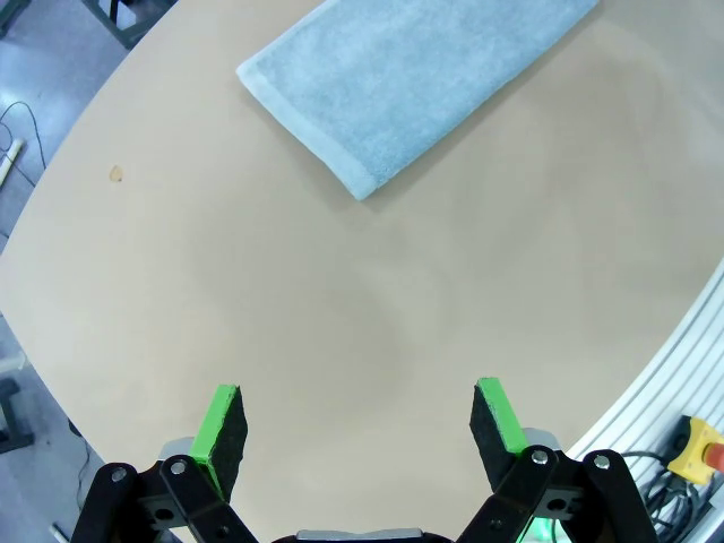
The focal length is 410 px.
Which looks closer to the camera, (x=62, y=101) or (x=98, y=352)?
(x=98, y=352)

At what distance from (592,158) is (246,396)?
370 mm

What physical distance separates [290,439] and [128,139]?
12.94 inches

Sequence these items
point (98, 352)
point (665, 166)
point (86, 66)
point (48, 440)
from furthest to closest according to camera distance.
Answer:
point (48, 440)
point (86, 66)
point (98, 352)
point (665, 166)

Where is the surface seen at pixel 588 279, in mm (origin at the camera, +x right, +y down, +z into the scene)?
(193, 1, 313)

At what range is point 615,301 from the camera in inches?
12.26

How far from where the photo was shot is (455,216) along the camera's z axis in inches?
12.69

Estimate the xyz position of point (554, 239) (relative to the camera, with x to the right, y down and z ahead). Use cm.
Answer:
(16.1, -3.2, 31.5)

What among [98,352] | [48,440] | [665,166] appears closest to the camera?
[665,166]

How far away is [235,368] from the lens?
0.345 metres

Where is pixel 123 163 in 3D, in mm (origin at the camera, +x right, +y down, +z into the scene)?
(-236, -114, 350)

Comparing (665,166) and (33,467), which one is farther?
(33,467)

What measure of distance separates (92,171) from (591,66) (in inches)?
19.83

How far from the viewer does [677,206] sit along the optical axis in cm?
30.1

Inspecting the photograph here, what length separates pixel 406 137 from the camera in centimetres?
32.3

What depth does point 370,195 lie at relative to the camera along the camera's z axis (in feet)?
1.080

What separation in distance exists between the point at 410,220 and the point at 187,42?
0.286 metres

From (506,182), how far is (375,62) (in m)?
0.152

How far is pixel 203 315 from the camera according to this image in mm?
346

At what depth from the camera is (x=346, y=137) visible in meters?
0.328

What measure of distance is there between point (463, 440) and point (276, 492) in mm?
180

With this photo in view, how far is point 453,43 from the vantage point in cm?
31.5
